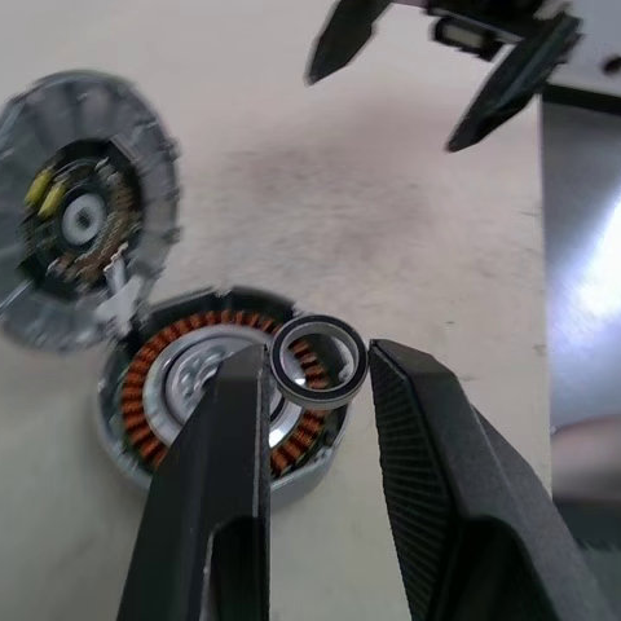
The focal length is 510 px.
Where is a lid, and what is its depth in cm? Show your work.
Position in the image: (65, 225)
Edges: (6, 332), (133, 88)
Apparent size = sqrt((133 - 6)**2 + (332 - 88)**2) = 275 px
Real size ~ 8.7 cm
Depth = focal length * real size / apparent size = 510 * 8.7 / 275 = 16.1 cm
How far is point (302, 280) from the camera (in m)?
0.26
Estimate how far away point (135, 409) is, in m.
0.18
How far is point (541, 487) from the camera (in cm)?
6.2
